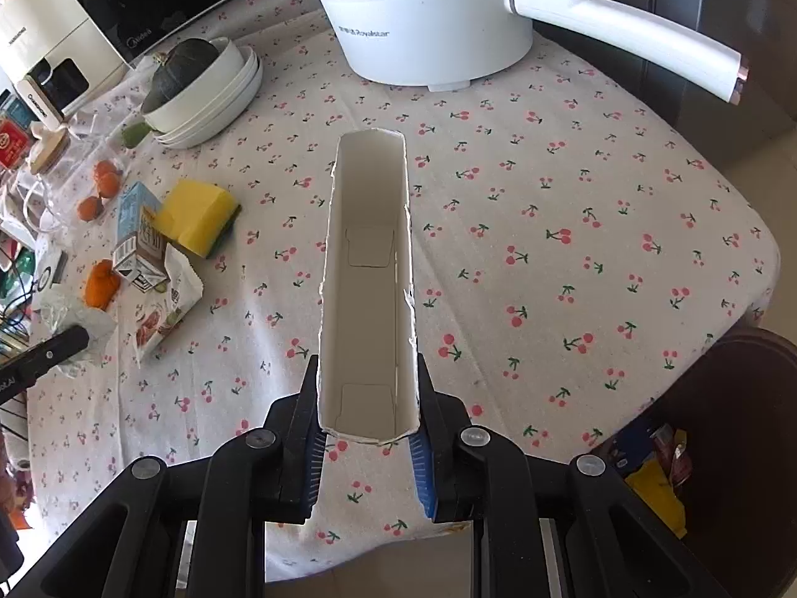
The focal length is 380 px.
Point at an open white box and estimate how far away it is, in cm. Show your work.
Pixel: (368, 280)
Endpoints: (321, 289), (413, 285)
Apparent size = sqrt((413 - 321)^2 + (289 - 285)^2) = 92 px
Physical size ≈ 2.3 cm
Depth = focal length * physical size / apparent size = 380 * 2.3 / 92 = 9.5 cm
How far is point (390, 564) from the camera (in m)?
0.41
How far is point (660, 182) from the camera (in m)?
0.22
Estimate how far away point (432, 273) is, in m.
0.24
